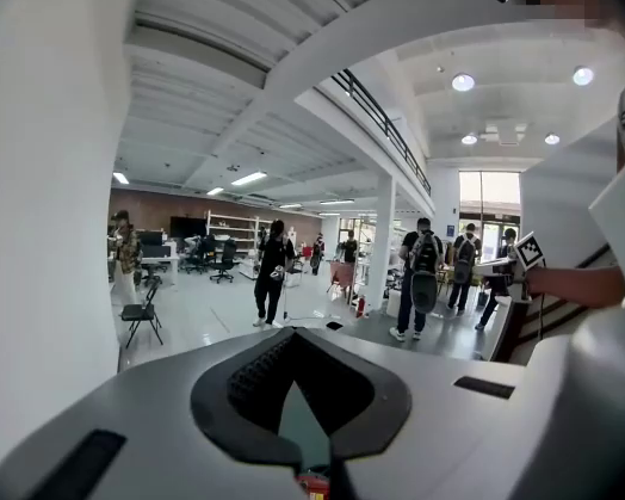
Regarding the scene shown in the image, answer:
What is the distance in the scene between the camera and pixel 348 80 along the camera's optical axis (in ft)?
6.698

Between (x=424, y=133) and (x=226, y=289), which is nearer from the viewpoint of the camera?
(x=226, y=289)

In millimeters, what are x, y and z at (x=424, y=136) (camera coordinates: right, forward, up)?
(4139, 5354, 3996)

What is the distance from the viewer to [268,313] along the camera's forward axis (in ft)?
8.635

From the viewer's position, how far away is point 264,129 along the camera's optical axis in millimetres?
2077

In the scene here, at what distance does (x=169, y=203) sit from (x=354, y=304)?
5822mm

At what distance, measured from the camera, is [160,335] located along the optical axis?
1796 mm

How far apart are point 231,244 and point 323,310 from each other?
9.913ft

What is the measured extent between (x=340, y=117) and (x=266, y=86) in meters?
0.909

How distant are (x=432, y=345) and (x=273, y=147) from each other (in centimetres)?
369.2

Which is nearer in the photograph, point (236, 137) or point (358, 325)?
point (236, 137)

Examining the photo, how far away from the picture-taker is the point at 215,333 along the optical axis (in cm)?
222.0

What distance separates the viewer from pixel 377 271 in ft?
10.432

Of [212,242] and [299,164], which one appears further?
[212,242]

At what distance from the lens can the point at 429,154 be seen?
19.573 feet

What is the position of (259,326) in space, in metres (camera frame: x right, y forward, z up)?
(-0.811, 2.642, -1.213)

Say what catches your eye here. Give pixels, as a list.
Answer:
- red vacuum cleaner (317, 489)

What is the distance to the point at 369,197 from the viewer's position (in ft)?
15.162
